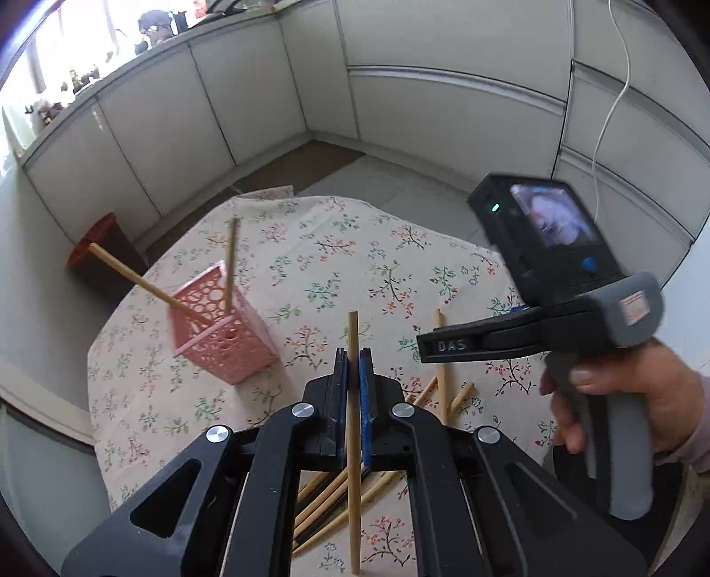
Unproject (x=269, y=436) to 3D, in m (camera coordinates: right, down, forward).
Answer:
(-0.024, 0.041, 0.066)

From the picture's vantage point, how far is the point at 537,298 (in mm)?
104

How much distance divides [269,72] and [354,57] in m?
0.443

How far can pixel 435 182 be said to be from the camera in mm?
887

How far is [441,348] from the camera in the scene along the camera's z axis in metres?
0.160

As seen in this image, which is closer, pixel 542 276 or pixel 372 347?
pixel 542 276

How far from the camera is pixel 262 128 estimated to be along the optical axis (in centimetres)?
103.4

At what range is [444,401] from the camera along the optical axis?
232 millimetres

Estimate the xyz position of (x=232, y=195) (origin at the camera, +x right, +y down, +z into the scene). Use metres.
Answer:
(-0.535, -0.416, 1.060)

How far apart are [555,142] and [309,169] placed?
928 mm

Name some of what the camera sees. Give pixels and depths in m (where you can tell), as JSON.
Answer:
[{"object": "wooden chopstick", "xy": [353, 337]}, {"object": "pink perforated holder", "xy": [222, 331], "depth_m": 0.210}, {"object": "floral tablecloth", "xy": [320, 266], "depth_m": 0.361}, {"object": "reddish-brown bin", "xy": [111, 275]}]

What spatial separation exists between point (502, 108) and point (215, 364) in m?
0.763

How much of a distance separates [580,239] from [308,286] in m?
0.298

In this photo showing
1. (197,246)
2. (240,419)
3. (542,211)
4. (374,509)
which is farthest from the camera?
(197,246)

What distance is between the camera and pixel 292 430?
6.9 cm

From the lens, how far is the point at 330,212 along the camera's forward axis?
1.409 ft

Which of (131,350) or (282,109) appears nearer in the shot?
(131,350)

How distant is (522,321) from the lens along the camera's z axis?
0.111 meters
